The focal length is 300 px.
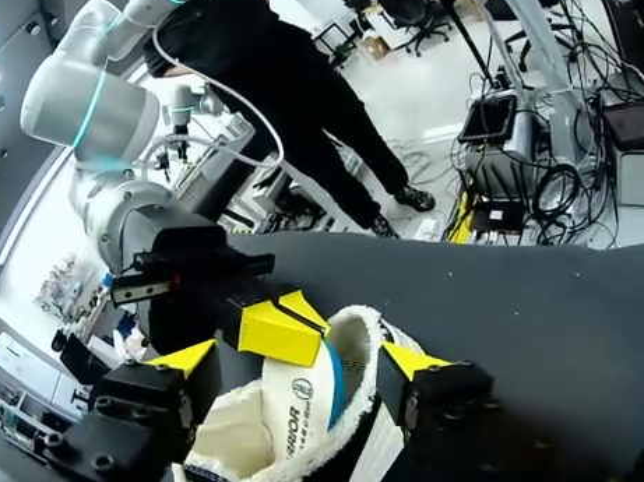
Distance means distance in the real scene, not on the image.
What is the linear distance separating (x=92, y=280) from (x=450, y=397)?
4.974 m

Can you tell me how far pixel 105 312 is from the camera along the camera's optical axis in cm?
349.3

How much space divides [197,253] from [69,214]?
4769mm

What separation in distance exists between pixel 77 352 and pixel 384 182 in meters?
3.451

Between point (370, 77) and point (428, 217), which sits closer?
point (428, 217)

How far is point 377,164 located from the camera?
1308 mm

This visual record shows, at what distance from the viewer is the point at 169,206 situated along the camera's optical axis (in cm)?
23.3

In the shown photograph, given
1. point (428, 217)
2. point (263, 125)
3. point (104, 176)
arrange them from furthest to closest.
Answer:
point (428, 217)
point (263, 125)
point (104, 176)

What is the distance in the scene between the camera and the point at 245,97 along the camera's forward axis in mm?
935

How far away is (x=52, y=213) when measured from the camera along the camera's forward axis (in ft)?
9.964

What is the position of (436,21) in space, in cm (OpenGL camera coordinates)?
(142.3, 259.4, -260.8)

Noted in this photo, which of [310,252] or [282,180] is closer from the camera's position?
[310,252]

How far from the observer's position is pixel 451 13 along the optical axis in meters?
0.909

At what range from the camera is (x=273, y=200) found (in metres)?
2.086

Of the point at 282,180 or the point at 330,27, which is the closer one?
the point at 282,180

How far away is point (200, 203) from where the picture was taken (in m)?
1.133

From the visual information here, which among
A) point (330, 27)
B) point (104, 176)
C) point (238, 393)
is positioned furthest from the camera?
point (330, 27)

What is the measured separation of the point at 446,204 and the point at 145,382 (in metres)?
1.403

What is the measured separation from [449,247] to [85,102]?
361 millimetres

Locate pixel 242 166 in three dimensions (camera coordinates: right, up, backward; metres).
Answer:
(-0.346, 0.326, -1.233)

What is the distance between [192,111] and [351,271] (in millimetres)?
1288

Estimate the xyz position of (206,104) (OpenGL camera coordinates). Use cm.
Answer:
(-54.0, 65.3, -121.7)

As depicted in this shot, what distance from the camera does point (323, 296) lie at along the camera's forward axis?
275 millimetres
